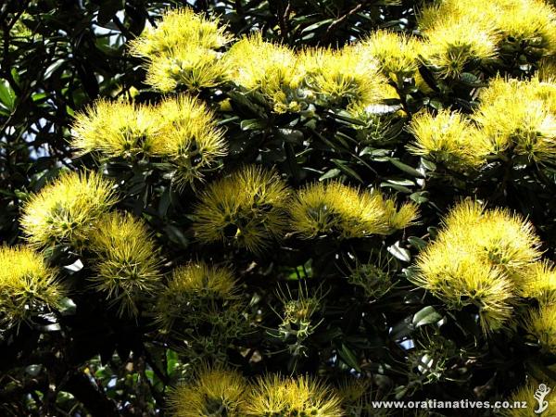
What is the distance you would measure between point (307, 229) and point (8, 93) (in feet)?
6.64

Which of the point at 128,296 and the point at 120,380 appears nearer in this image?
the point at 128,296

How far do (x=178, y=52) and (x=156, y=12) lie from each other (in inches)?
53.0

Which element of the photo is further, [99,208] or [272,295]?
[272,295]

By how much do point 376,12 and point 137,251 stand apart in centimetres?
184

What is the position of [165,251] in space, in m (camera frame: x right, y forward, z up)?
(-0.45, 3.71, -0.17)

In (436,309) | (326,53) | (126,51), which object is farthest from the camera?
(126,51)

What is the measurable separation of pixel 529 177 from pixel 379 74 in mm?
695

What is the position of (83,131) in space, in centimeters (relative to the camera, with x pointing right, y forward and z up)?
(-67, 317, 27)

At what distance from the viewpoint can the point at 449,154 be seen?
327 centimetres

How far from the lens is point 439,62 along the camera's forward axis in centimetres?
355

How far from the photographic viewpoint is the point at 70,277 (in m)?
3.03

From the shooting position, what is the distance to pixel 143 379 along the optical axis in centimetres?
422

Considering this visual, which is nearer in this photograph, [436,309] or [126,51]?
[436,309]

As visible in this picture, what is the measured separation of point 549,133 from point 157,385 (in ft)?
8.06

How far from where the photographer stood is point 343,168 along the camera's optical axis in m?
3.24

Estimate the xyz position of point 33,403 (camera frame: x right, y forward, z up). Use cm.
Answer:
(-125, 472, -100)

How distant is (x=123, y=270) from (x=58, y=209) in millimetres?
298

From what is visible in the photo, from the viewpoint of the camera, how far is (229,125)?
10.8 ft

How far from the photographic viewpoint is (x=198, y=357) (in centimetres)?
305

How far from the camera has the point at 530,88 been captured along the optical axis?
11.5 feet

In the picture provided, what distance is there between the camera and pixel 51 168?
12.9 feet

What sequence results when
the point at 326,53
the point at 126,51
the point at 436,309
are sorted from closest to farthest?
the point at 436,309 < the point at 326,53 < the point at 126,51
